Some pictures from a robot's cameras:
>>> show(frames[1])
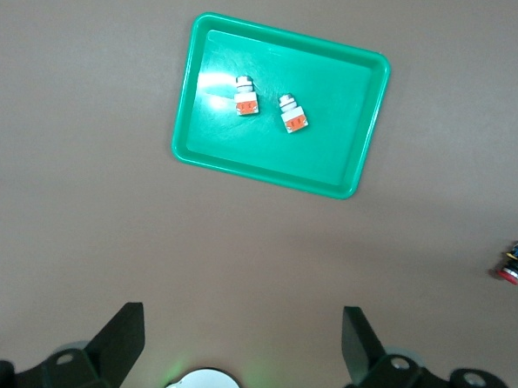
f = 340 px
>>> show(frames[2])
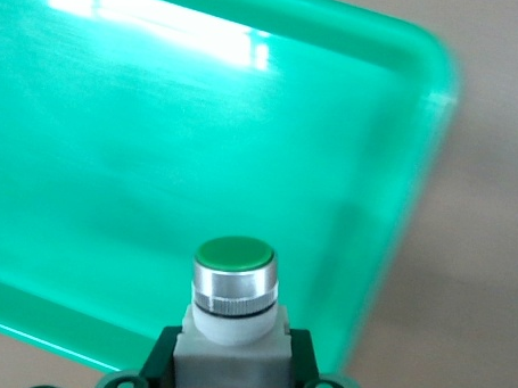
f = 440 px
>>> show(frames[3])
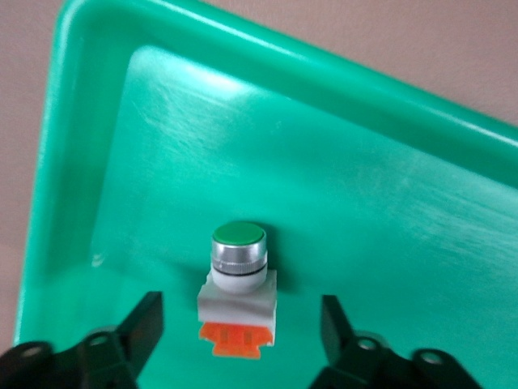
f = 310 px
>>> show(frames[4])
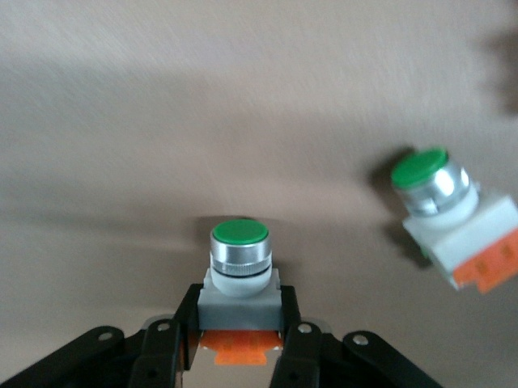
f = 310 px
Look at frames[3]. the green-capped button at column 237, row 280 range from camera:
0.146 metres
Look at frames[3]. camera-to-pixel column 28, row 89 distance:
0.155 metres
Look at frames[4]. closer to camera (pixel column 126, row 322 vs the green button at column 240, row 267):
the green button at column 240, row 267
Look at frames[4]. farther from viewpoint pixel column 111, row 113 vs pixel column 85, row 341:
pixel column 111, row 113
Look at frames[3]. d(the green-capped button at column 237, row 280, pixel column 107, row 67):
0.113 metres
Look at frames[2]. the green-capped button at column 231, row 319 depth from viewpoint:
0.133 metres
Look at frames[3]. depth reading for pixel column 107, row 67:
0.140 metres
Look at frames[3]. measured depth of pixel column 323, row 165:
0.153 metres
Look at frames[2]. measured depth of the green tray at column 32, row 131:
0.277 metres
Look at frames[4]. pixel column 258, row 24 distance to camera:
0.127 metres
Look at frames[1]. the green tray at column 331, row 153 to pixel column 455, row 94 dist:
0.236 metres
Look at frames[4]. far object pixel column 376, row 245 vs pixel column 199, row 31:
pixel column 376, row 245
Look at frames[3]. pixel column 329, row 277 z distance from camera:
0.171 metres
